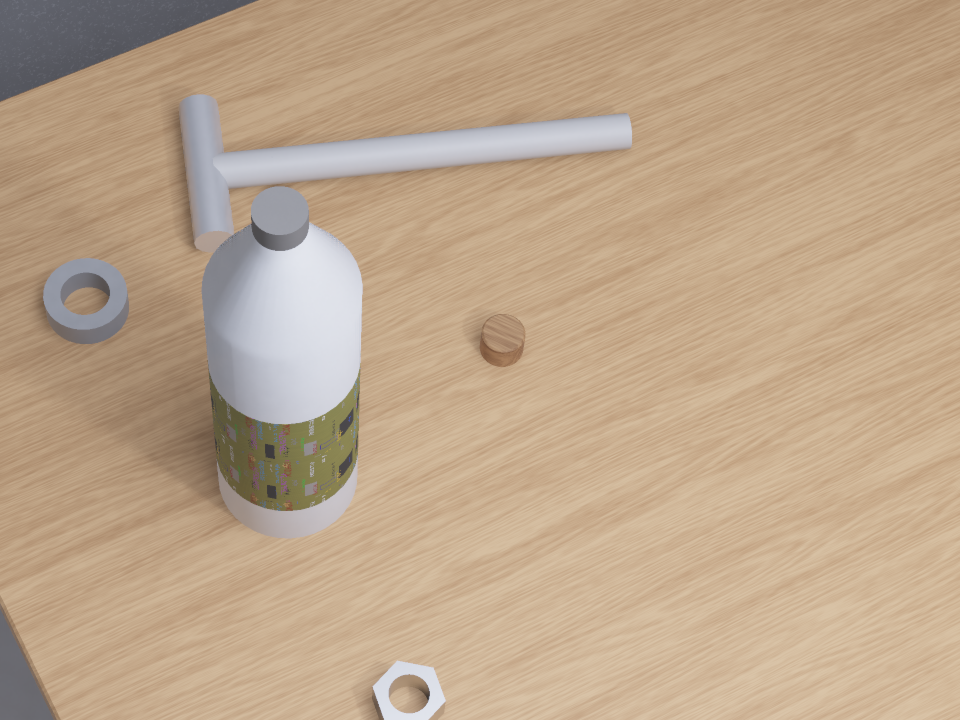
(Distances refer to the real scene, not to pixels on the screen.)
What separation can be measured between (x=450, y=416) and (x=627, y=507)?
0.422ft

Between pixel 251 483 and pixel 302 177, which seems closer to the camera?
pixel 251 483

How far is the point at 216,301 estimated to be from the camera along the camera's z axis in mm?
1272

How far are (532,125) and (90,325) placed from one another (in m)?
0.330

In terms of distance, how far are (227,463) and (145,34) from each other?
693 mm

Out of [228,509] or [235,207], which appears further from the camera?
[235,207]

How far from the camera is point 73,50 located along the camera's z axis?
1976mm

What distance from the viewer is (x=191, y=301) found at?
5.092ft

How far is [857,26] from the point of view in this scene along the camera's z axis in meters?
1.694

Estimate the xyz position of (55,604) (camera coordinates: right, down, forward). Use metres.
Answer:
(-0.260, 0.150, 1.443)

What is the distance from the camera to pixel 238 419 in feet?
4.427

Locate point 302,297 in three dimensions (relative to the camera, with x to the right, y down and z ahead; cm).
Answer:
(-9.4, -3.3, 125.3)

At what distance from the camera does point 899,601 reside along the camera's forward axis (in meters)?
1.476

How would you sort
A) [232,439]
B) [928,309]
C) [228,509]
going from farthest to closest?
[928,309] → [228,509] → [232,439]

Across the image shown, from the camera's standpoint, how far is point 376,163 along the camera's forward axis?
62.58 inches

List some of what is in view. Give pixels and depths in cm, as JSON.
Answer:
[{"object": "nut", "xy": [408, 679], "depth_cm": 142.0}, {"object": "hammer", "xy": [363, 156], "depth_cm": 158.7}]

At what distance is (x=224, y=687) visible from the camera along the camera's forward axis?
1.423 meters

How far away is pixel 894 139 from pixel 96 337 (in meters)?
0.569
